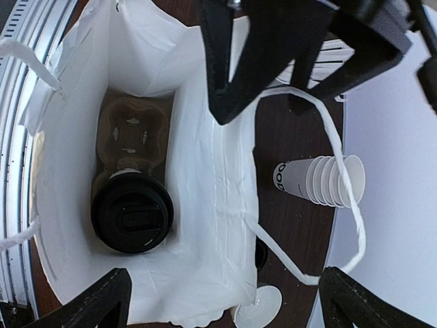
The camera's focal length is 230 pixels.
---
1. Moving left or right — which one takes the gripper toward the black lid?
left
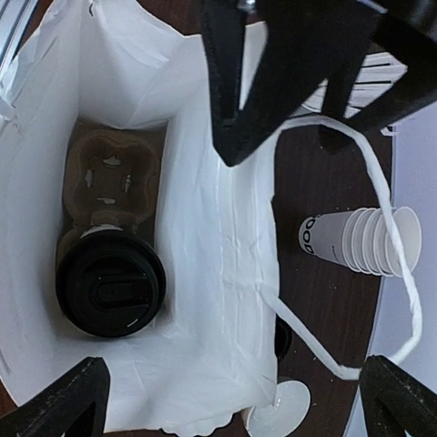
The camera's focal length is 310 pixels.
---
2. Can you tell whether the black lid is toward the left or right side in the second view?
left
